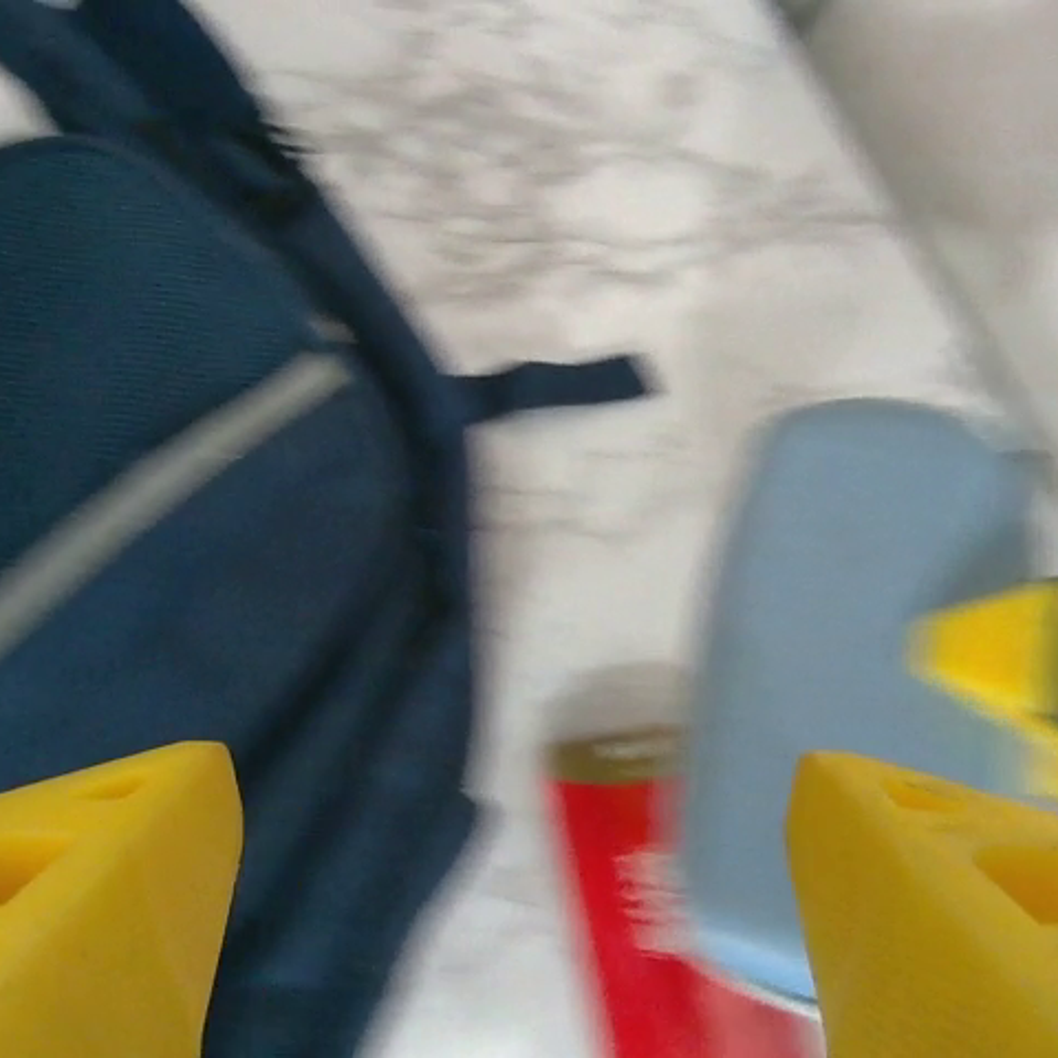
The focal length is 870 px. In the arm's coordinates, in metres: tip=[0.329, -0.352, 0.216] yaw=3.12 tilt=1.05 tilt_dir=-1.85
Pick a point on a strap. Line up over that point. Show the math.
Strap: at (525, 386)
Going straight down, the gripper lands at: (235, 902)
Gap right in the picture ≈ 0.090 m
Gap up in the picture ≈ 0.214 m
Picture right, in the arm's axes = (cos(yaw), sin(yaw)) = (cos(3.12), sin(3.12)) = (-1.000, 0.022)
Picture up, in the arm's axes = (-sin(yaw), cos(yaw)) = (-0.022, -1.000)
Move = gap right * picture right + gap up * picture up = 0.090 * (-1.000, 0.022) + 0.214 * (-0.022, -1.000) = (-0.095, -0.212) m
New position = tip + move = (0.329, -0.352) + (-0.095, -0.212) = (0.234, -0.564) m
Length of the move = sqrt((-0.095)^2 + (-0.212)^2) = 0.232 m
Already lined up (within 0.02 m)? 0.232 >= 0.02, so no
